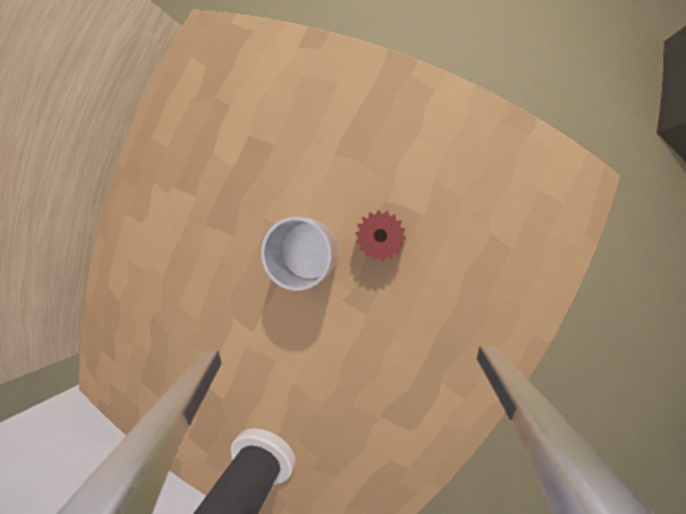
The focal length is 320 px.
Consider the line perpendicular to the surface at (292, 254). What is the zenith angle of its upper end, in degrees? ~0 degrees.
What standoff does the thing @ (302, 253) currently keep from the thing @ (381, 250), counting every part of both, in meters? ~0.020 metres.
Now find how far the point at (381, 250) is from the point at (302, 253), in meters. ~0.085 metres.
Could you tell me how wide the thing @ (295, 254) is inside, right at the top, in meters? ~0.062 metres.
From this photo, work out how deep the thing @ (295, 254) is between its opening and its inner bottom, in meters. ~0.045 metres.
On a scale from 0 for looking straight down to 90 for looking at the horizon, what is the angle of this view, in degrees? ~11 degrees.
